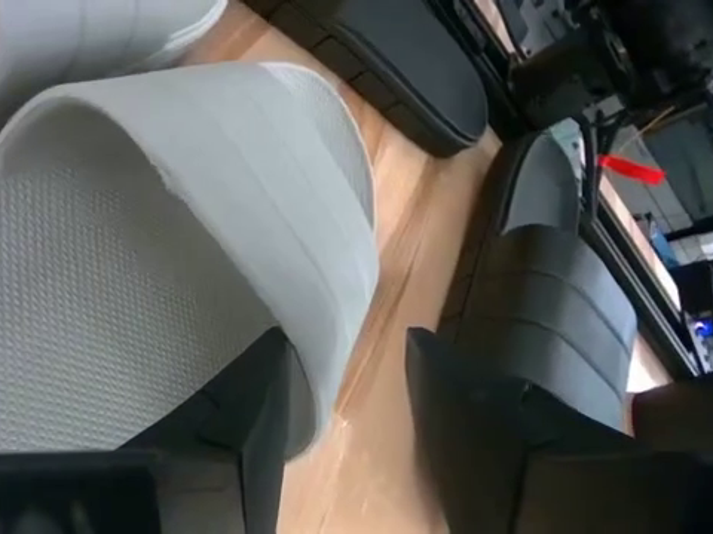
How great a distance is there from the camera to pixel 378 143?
0.874 feet

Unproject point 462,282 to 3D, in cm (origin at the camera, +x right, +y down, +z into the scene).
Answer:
(5.5, 0.8, 26.1)

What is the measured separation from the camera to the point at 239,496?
0.061 m

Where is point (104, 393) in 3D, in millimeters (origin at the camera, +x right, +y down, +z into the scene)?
(-62, 31, 114)

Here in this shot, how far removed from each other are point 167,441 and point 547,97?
14.73 inches

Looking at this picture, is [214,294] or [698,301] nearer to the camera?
[214,294]

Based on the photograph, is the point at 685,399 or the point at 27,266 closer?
the point at 27,266

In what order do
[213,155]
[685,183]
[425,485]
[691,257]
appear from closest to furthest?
[213,155], [425,485], [691,257], [685,183]

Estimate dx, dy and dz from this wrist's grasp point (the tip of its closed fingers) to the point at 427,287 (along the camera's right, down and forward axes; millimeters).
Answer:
(36, -7, 149)

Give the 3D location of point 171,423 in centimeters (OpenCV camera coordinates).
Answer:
(-2.5, 2.1, 6.4)

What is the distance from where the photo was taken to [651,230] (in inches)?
153.47

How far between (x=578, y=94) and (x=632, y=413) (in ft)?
0.850

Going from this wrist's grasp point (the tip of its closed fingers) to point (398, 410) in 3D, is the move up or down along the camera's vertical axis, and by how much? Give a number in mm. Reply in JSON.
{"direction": "down", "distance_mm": 45}

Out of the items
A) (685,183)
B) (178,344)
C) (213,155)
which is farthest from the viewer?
(685,183)

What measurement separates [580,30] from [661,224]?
456.9cm

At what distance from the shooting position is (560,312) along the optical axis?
22.5 cm

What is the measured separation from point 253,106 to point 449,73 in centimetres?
21.0

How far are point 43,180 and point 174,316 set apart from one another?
0.047 meters

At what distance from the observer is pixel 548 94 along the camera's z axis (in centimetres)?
36.2

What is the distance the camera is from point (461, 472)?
0.079m

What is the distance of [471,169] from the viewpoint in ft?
1.119

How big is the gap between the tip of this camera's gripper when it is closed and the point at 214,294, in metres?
0.049

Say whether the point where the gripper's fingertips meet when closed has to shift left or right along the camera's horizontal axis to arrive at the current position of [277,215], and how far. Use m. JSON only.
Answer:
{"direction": "left", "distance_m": 0.019}

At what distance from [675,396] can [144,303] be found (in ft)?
1.382

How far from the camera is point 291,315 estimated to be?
0.109 metres

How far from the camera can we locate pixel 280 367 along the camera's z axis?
8.7 centimetres

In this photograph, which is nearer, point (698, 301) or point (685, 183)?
point (698, 301)
